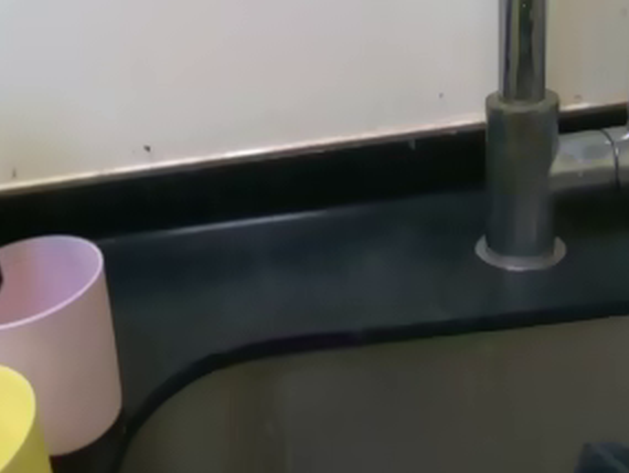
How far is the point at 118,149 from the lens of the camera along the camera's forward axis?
48.0 cm

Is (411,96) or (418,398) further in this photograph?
(411,96)

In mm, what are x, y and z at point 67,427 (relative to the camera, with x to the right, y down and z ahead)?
(-110, 85, 313)

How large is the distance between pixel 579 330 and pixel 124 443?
229 mm

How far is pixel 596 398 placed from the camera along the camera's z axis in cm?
39.8

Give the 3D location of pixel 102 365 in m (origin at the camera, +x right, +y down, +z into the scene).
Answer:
(-0.096, 0.059, 0.321)

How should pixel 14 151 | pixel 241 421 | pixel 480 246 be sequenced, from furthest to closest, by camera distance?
pixel 14 151, pixel 480 246, pixel 241 421

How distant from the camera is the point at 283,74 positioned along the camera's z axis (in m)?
0.464

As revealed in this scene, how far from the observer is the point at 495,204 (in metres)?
0.405

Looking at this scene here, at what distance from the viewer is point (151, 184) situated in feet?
1.572

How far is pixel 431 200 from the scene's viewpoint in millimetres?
491

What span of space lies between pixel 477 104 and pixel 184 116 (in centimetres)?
19.1

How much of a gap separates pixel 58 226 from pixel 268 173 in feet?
0.501

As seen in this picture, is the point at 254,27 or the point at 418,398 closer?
the point at 418,398

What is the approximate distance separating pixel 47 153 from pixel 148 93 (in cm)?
8.5

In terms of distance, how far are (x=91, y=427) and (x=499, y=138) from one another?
0.246m

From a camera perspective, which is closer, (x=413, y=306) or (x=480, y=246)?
(x=413, y=306)

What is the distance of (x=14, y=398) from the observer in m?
0.250

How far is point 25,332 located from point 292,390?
0.492 feet

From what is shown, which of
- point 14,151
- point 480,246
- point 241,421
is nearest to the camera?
point 241,421

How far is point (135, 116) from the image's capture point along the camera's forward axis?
0.471 m

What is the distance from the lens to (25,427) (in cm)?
24.7

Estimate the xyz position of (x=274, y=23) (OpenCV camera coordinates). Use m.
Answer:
(-0.025, -0.134, 0.449)
